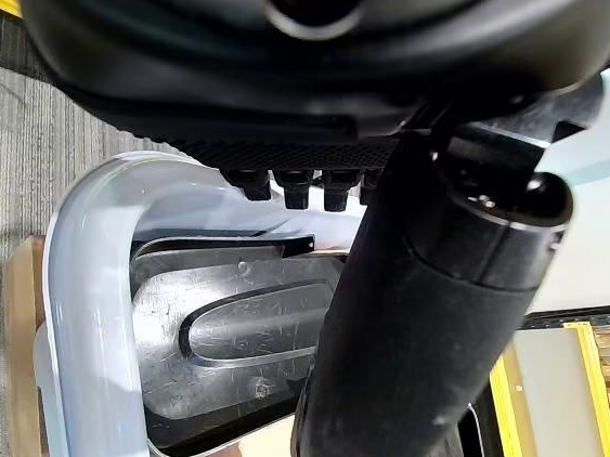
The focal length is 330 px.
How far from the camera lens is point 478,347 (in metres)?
0.058

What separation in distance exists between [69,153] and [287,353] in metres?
0.503

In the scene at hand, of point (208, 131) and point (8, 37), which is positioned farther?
point (8, 37)

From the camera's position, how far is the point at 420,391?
0.208 feet

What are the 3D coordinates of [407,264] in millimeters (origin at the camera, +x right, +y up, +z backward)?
(18, -6, -56)

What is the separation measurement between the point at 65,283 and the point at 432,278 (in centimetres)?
15.3

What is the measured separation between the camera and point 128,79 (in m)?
0.052

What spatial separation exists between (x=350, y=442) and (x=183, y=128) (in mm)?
76

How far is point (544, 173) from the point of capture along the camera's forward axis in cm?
5.6

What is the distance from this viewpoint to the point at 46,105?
1.785ft

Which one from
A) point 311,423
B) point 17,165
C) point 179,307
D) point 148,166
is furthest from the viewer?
point 17,165

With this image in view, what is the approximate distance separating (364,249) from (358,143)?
0.022 m

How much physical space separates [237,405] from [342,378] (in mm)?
215

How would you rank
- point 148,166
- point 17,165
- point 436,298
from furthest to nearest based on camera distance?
1. point 17,165
2. point 148,166
3. point 436,298

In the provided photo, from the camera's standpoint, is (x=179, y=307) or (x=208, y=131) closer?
(x=208, y=131)

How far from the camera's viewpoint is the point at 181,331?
242 millimetres

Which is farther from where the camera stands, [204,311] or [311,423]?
[204,311]

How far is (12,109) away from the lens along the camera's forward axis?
0.510 m

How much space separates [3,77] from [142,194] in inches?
21.48

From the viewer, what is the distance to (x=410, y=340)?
0.197 ft

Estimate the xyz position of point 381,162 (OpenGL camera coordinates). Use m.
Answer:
(0.019, 0.016, -0.080)

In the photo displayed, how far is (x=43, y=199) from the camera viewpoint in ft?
1.676

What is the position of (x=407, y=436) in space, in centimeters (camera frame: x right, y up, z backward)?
(2.3, -4.5, -6.9)
